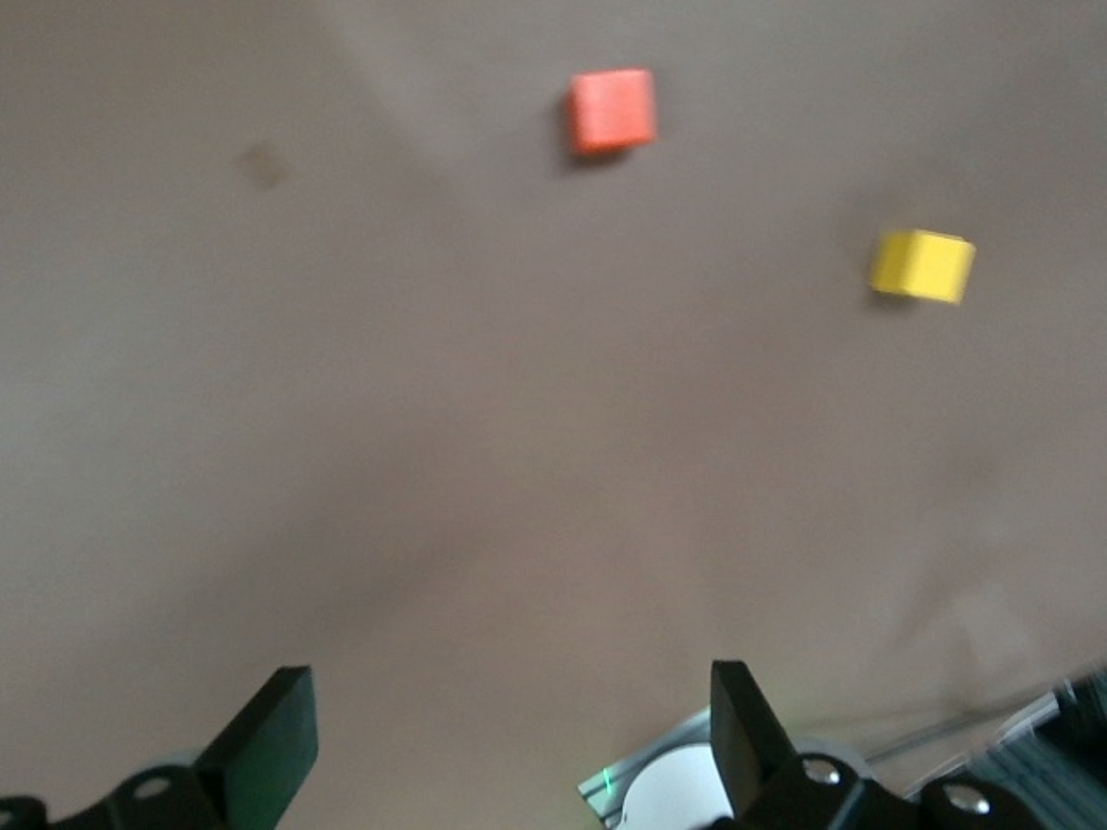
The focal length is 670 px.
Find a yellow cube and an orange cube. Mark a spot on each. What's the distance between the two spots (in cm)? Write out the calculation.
Yellow cube: pixel (921, 263), depth ≈ 55.3 cm
Orange cube: pixel (613, 113), depth ≈ 47.8 cm
Offset across the image ≈ 27.7 cm
Depth offset = 55.3 − 47.8 = 7.5 cm
Total distance = √(offset across the image² + depth offset²) = √(27.7² + 7.5²) = 28.7 cm
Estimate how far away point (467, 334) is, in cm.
54.8
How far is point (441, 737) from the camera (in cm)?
64.6
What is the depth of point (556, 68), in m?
0.505
